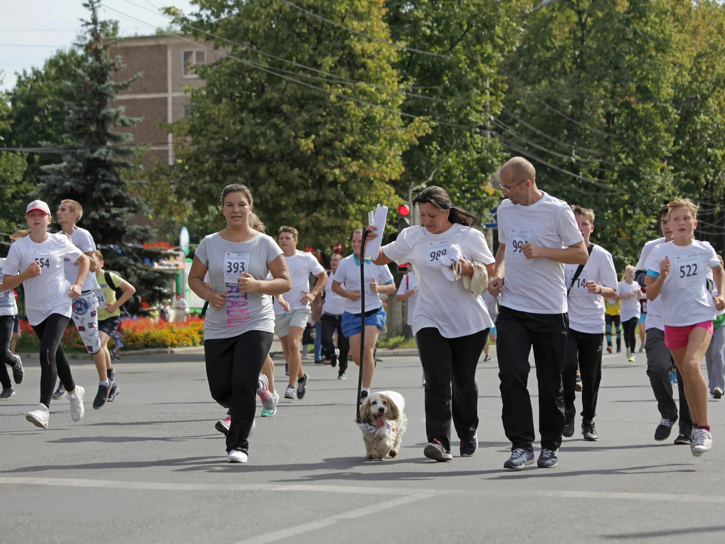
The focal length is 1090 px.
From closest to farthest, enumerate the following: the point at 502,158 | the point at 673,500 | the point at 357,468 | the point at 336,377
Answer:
the point at 673,500
the point at 357,468
the point at 336,377
the point at 502,158

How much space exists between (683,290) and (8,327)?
892cm

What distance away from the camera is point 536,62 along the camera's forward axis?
138ft

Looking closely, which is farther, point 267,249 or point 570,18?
point 570,18

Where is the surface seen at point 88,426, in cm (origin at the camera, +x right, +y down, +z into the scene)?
(-251, 141, 994)

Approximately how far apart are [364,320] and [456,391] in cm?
189

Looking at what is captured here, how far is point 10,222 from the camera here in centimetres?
5561

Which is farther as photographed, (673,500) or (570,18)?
(570,18)

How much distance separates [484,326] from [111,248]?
90.4ft

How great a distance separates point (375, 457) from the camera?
7.65 meters

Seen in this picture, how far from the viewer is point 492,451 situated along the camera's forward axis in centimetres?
809

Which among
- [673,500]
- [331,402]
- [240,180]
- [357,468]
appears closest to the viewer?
[673,500]

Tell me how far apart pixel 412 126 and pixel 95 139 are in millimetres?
11193

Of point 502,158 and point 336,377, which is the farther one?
point 502,158

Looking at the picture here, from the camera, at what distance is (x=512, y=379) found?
7.32 metres

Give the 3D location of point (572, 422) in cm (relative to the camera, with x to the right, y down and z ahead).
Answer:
(173, 125, 899)

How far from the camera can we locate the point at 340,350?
16.7m

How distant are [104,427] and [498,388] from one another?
6410 mm

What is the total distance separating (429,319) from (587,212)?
2.24 metres

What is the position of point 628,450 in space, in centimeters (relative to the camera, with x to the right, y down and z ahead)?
(200, 135, 819)

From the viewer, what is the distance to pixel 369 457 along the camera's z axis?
25.2ft

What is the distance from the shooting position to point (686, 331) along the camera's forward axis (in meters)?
8.02

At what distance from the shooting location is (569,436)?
9072mm
